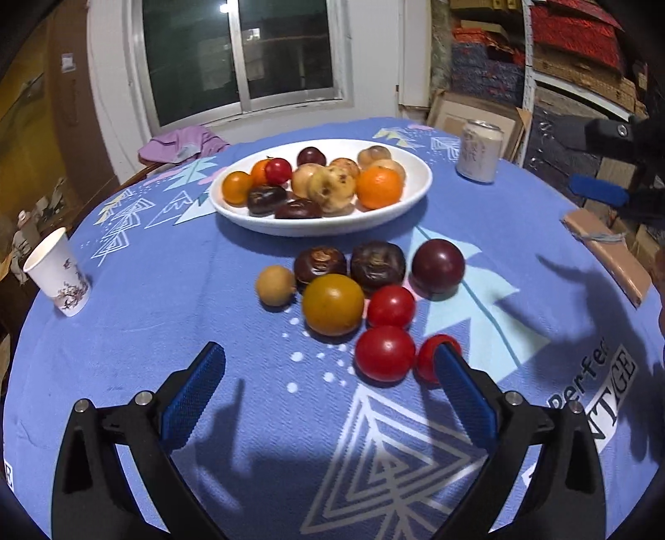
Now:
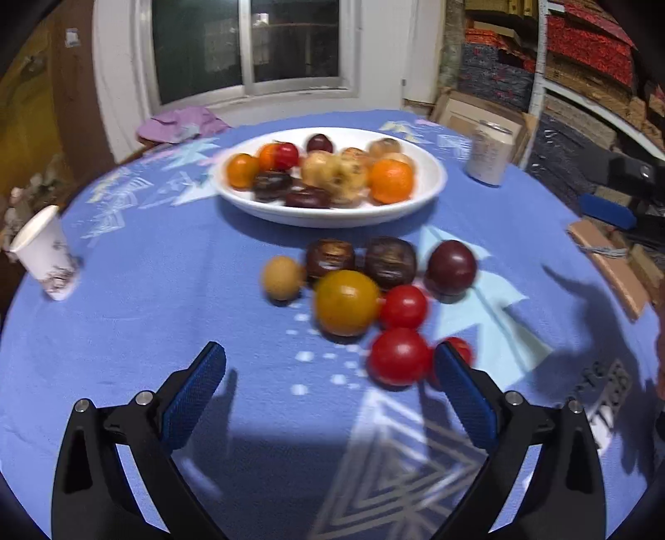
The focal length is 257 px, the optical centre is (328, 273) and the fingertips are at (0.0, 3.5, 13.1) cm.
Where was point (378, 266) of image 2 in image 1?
[365, 268]
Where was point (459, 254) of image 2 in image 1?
[444, 252]
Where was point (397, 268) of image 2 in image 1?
[383, 269]
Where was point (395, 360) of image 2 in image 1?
[381, 356]
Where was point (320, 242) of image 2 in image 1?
[310, 250]
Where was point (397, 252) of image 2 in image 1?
[382, 255]
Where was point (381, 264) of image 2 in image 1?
[367, 267]
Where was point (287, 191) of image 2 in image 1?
[279, 204]
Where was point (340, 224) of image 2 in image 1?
[330, 232]
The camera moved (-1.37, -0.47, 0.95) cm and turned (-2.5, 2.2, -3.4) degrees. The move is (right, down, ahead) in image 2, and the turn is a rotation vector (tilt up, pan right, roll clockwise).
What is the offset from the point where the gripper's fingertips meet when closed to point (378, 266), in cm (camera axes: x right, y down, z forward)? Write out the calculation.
Same point in image 1: (365, 268)
Lens distortion: small
Without the rotation = (365, 268) rotated by (2.5, -2.2, 3.4) degrees = (356, 259)
Shift in x = 356 - 378 = -22 px
Pixels from centre = 356 - 328 = 28 px
Depth = (focal length * move right - pixels from centre * move ahead) / shift = (257 * (-1.37) - 28 * 0.95) / (-22) = (-352.09 - 26.6) / (-22) = -378.69 / (-22) = 17.2 cm
Right of the camera = (x - centre x) * depth / focal length = (378 - 328) * 17.2 / 257 = 3.3 cm
Down from the camera = (y - centre y) * depth / focal length = (266 - 273) * 17.2 / 257 = -0.5 cm
From the fingertips = (right, down, depth) - fingertips = (3.3, -0.5, 17.2) - (0.0, 3.5, 13.1) = (3.3, -4.0, 4.1) cm
Is that point where the fingertips would close? no
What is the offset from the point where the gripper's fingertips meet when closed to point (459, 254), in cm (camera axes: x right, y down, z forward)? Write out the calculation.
Same point in image 1: (444, 252)
Lens distortion: too large to triangulate
Depth ≈ 15.4 cm
Right of the camera ≈ 8.7 cm
Down from the camera ≈ -1.3 cm
From the fingertips = (right, down, depth) - fingertips = (8.7, -1.3, 15.4) - (0.0, 3.5, 13.1) = (8.7, -4.8, 2.3) cm
Is that point where the fingertips would close? no
